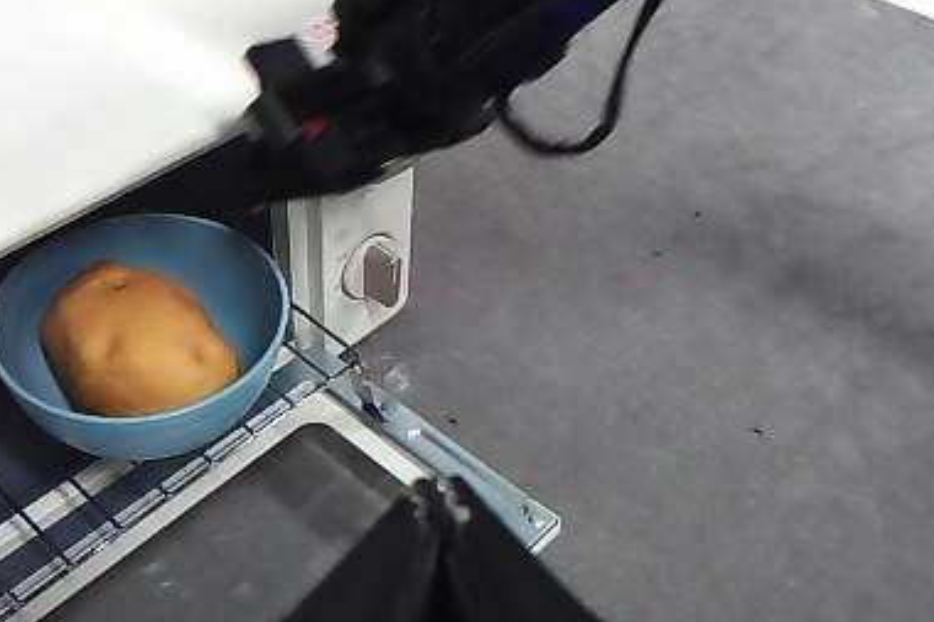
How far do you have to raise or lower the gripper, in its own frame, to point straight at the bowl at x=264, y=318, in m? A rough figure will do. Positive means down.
0.12
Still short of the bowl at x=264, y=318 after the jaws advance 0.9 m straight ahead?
no
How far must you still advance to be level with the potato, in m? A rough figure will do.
0.32
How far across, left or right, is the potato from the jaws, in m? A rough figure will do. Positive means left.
0.12
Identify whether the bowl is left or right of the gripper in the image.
left
